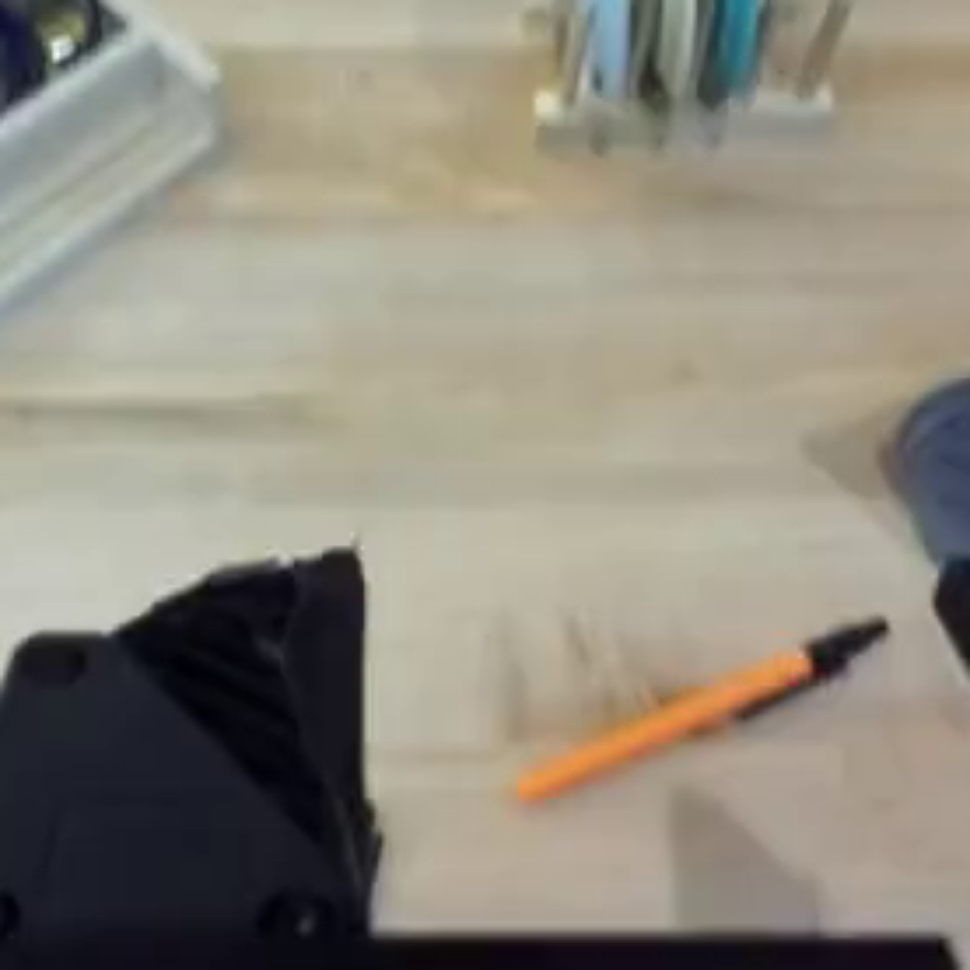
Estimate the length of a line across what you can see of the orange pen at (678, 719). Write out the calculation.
Actual size ≈ 14.2 cm
Endpoints: (517, 786), (883, 635)
Size in pixels = √((883 − 517)² + (786 − 635)²) = 396 px
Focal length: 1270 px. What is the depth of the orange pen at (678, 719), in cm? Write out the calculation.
Depth = focal length × actual size ÷ size in pixels = 1270 × 14.2 ÷ 396 = 45.5 cm
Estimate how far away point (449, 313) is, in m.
0.513
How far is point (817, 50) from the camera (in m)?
0.520
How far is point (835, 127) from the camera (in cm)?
55.5
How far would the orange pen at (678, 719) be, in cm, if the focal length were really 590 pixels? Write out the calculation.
Depth = focal length × actual size ÷ size in pixels = 590 × 14.2 ÷ 396 = 21.2 cm
